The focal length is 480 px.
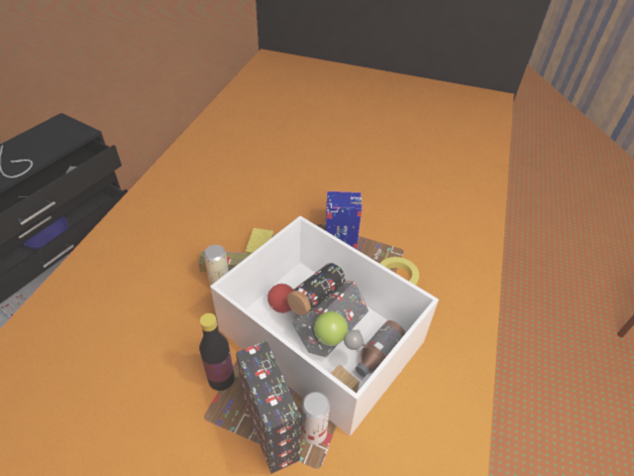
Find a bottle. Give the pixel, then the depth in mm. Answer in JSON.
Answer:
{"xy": [379, 347], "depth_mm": 1079}

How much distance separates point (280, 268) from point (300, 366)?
0.344m

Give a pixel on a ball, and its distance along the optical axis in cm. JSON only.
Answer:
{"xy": [353, 339], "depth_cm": 99.8}

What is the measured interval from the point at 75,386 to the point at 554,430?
5.592ft

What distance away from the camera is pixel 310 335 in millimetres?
1075

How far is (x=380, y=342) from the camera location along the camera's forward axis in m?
1.088

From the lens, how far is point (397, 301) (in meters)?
1.136

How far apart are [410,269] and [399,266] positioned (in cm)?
3.6

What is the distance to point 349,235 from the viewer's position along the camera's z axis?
4.318 feet

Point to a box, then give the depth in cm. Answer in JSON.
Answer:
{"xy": [344, 216], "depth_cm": 126.6}

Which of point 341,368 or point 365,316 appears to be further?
point 365,316

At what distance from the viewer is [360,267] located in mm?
1158

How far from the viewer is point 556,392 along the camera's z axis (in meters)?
1.967

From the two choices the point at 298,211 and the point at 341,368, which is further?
the point at 298,211

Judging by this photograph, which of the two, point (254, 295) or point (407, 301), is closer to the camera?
point (407, 301)

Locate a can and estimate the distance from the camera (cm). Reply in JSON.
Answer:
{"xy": [215, 263], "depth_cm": 116.6}

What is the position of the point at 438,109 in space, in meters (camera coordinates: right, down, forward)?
(0.486, -0.514, 1.924)

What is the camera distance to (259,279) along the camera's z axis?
1193 mm

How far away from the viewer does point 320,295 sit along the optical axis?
1073mm

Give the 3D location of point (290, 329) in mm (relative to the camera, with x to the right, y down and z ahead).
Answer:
(-64, 225, 1178)

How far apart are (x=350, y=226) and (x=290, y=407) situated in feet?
1.910
